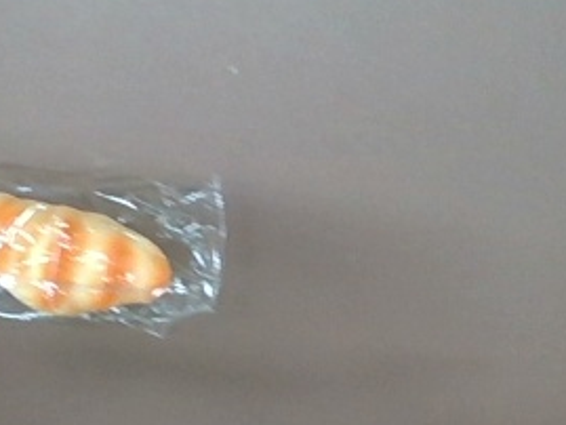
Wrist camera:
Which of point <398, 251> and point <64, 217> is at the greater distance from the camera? Looks like point <398, 251>.
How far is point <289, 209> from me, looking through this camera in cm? Roughly 48.9 cm from the viewpoint.
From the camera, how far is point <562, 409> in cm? That's 54.9 cm.
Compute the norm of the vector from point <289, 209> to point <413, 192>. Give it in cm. About 7.3 cm apart.
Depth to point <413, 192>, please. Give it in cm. It's about 50.1 cm away.
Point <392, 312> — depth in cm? It's about 51.5 cm away.
